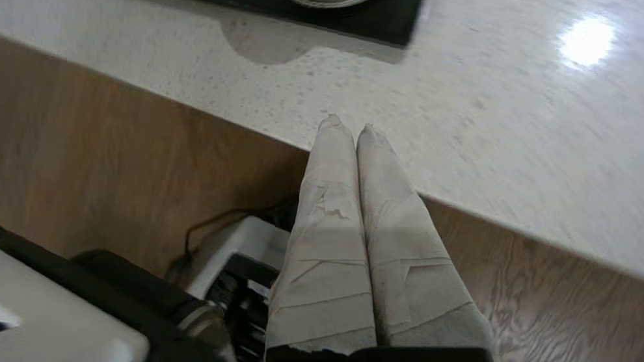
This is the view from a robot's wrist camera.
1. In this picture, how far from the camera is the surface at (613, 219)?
24.0 cm
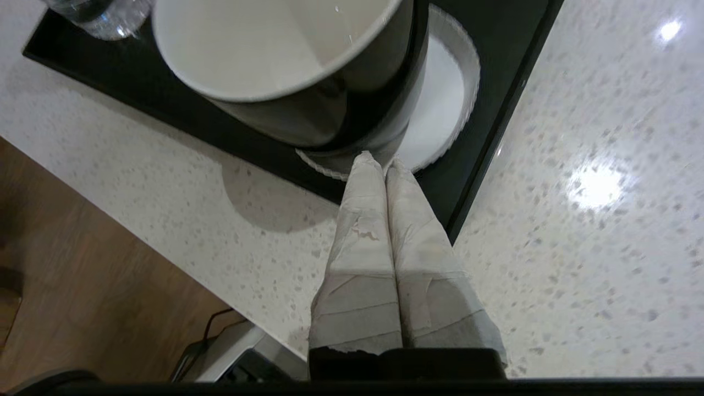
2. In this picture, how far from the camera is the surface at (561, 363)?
15.0 cm
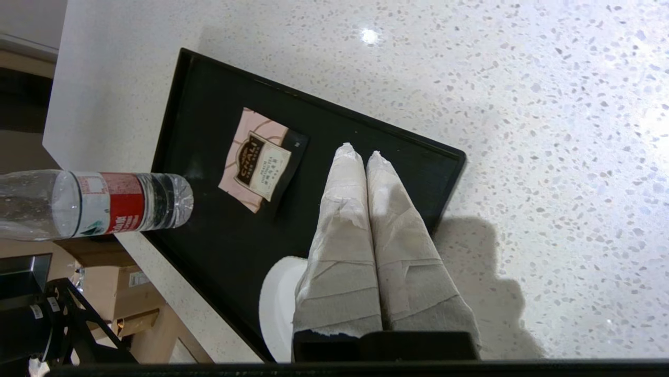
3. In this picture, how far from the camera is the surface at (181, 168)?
44.0 cm
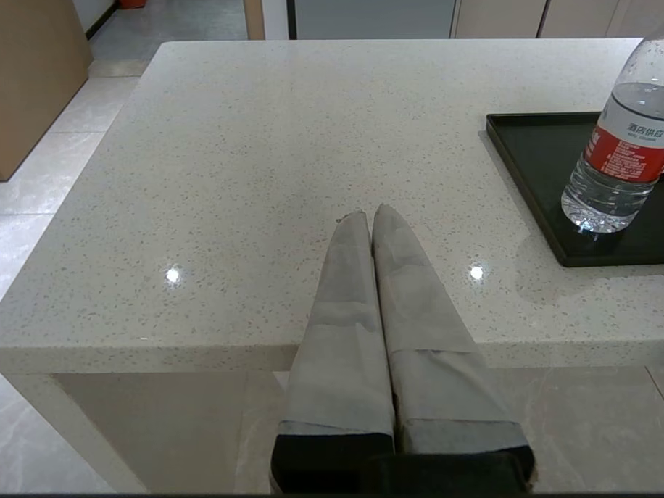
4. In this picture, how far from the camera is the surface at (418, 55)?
74.0 cm
